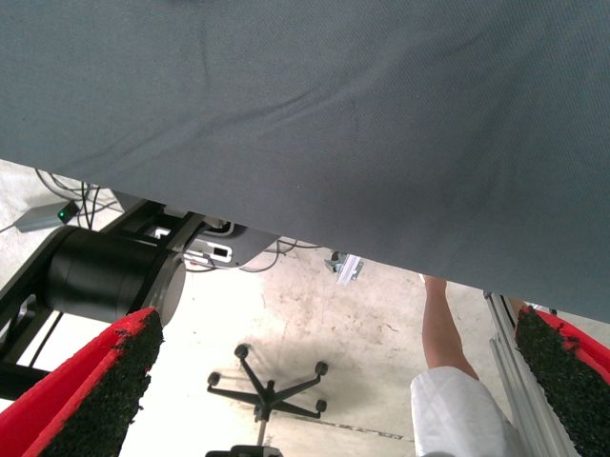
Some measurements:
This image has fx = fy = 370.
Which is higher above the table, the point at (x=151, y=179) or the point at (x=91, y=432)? The point at (x=91, y=432)
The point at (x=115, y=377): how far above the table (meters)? Roughly 0.148 m
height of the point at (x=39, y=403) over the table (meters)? Roughly 0.158 m
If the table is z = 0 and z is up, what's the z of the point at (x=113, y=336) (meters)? Roughly 0.140 m
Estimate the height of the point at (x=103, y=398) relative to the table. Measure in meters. Roughly 0.153 m
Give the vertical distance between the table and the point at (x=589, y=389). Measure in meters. Roughly 0.141 m
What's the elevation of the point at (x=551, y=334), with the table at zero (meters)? Roughly 0.128 m
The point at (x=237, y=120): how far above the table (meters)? Roughly 0.000 m
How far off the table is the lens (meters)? Roughly 0.185 m
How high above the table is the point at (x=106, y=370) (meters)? Roughly 0.149 m
